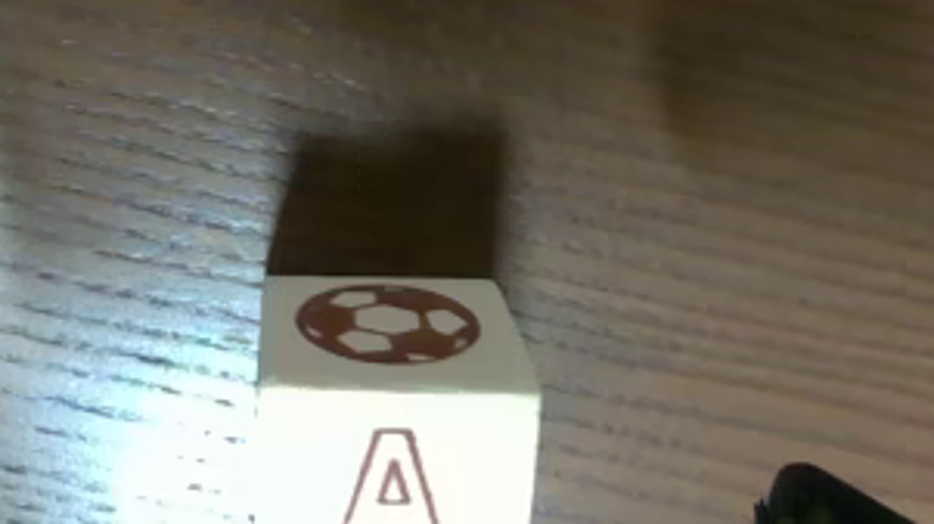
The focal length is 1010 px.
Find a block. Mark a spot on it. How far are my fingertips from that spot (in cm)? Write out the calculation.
Where the fingertips would meet: at (309, 516), depth ≈ 9.5 cm
Block: at (395, 392), depth ≈ 10.3 cm
Forward = object depth - fingertip depth = 10.3 - 9.5 = 0.8 cm
Right of the fingertips ≈ 0.9 cm
Down from the fingertips ≈ -1.0 cm
Total distance = √(forward² + right² + down²) = √(0.8² + 0.9² + (-1.0)²) = 1.6 cm
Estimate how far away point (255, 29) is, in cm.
12.3
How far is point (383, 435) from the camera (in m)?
0.10
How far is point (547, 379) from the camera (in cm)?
13.7
